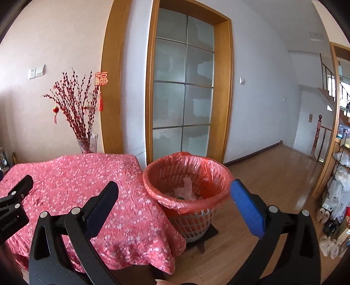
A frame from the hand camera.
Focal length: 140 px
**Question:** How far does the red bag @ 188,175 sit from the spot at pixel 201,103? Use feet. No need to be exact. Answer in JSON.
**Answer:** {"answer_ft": 4}

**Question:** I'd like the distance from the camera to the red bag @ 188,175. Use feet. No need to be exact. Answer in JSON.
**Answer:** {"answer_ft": 2}

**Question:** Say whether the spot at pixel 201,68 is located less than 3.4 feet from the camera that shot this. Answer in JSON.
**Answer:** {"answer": false}

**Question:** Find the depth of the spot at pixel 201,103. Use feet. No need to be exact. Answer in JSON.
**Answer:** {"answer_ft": 5}

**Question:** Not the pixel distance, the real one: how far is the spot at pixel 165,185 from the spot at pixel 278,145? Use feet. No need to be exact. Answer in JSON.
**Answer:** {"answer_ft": 12}

